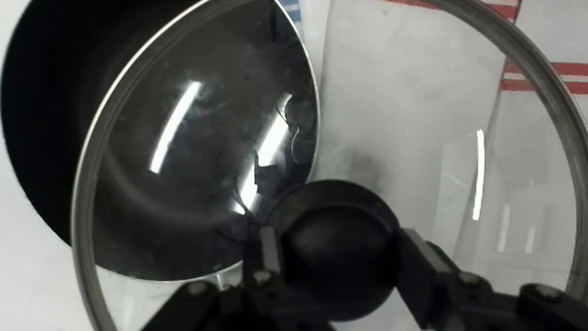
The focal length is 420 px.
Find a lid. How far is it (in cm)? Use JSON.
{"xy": [409, 150], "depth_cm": 37.8}
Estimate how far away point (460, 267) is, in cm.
39.5
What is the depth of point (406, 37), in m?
0.361
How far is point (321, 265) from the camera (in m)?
0.157
